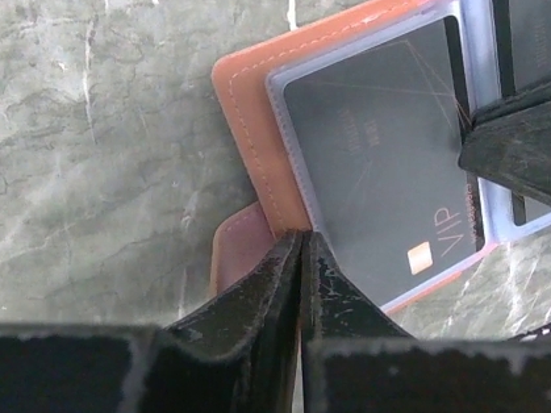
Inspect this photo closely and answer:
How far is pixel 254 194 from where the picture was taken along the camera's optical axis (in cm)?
14.7

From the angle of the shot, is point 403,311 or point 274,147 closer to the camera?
point 274,147

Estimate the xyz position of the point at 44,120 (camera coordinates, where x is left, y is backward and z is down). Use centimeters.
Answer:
(5.2, -12.0, -2.0)

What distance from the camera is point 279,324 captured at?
83mm

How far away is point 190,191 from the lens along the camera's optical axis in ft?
0.46

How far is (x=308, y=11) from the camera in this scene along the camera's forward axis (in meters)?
0.13

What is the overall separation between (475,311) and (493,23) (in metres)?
0.12

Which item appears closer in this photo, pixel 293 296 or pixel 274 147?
pixel 293 296

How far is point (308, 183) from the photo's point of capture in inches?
5.63

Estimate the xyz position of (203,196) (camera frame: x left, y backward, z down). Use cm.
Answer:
(1.9, -14.2, -0.3)

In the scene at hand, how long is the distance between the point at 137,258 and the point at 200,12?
6.6cm

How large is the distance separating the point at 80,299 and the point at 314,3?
0.10 m

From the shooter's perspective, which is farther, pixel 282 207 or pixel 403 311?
pixel 403 311

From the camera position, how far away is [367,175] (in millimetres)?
148

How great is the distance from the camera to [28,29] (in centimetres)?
11.1

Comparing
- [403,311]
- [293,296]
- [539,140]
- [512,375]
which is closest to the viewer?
[512,375]

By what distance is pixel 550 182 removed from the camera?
132 millimetres

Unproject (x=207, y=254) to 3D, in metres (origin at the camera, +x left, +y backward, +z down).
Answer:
(0.019, -0.150, 0.014)

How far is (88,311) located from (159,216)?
3.2 centimetres

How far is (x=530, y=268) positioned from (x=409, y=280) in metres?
0.07

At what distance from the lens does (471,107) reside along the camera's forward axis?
14.8 cm

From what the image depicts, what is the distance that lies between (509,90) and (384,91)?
0.04 m

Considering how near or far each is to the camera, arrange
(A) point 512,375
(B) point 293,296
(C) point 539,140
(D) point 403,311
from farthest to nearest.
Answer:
1. (D) point 403,311
2. (C) point 539,140
3. (B) point 293,296
4. (A) point 512,375
